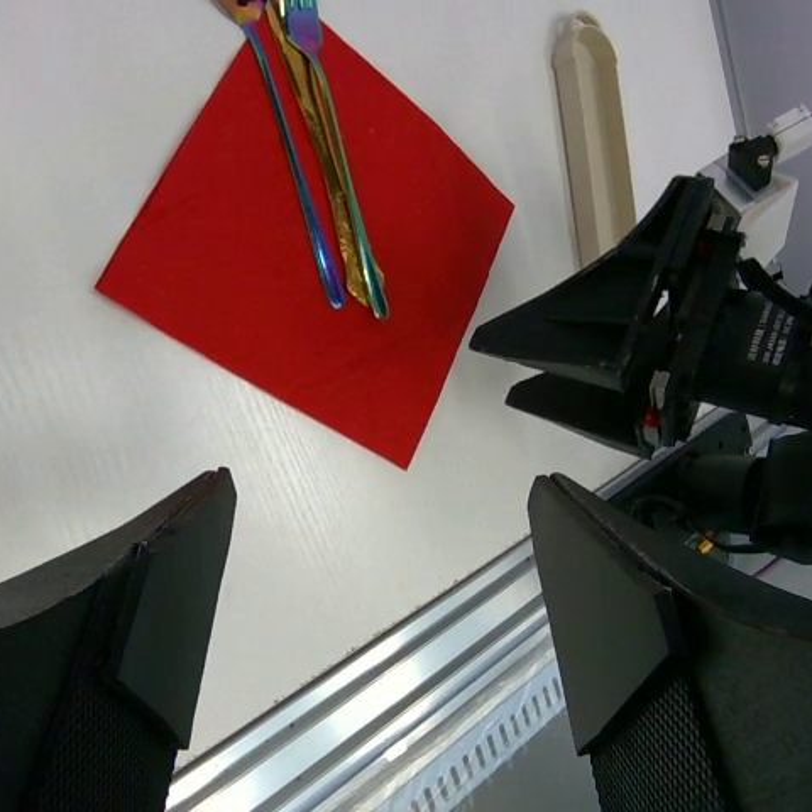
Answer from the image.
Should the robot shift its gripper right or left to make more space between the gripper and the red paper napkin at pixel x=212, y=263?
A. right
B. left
A. right
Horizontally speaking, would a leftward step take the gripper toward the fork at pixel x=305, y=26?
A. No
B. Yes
B. Yes
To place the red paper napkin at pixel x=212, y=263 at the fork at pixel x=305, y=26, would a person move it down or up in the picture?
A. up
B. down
A. up
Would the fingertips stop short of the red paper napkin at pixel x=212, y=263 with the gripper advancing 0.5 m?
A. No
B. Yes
A. No
